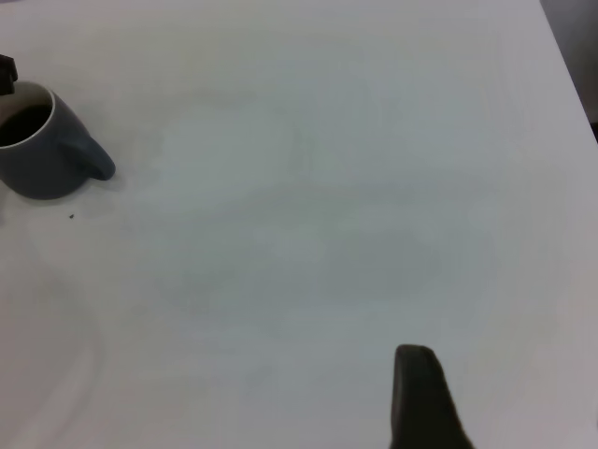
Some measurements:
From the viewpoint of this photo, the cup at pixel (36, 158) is five hundred twenty-one millimetres away.
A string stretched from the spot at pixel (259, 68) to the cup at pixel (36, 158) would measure two hundred fifty-eight millimetres.
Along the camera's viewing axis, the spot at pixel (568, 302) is four hundred eighty-seven millimetres out.
